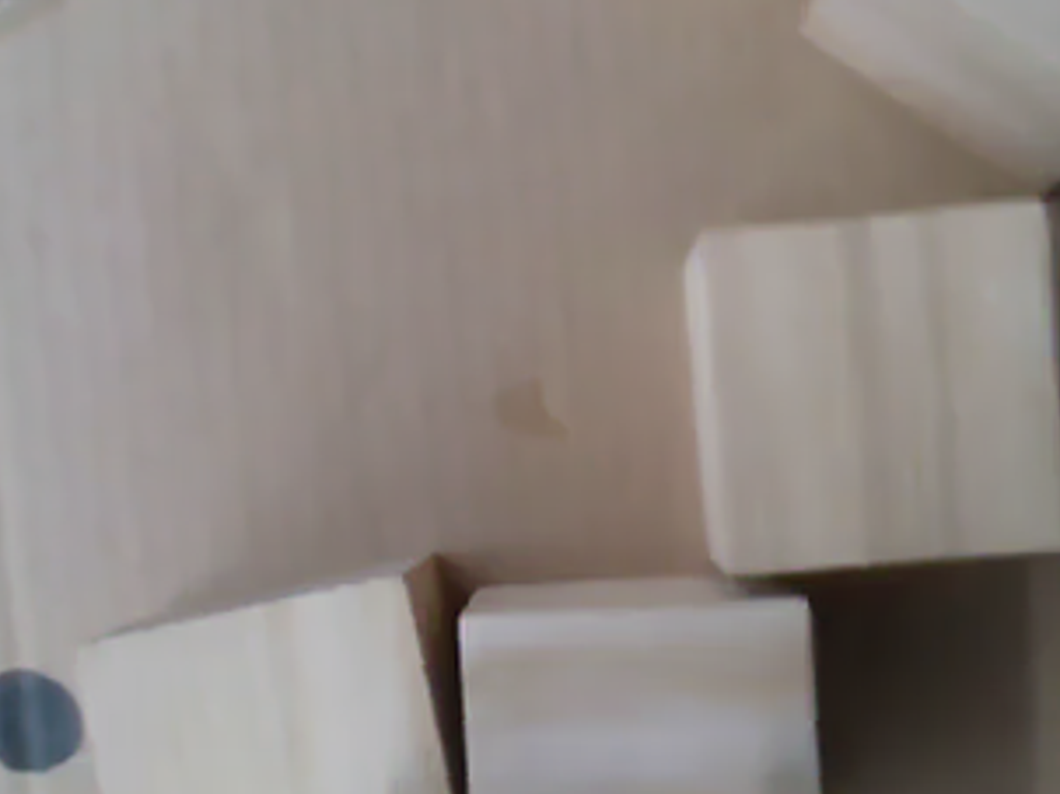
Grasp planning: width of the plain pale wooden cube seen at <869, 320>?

Around 6.0 centimeters, I'd say.

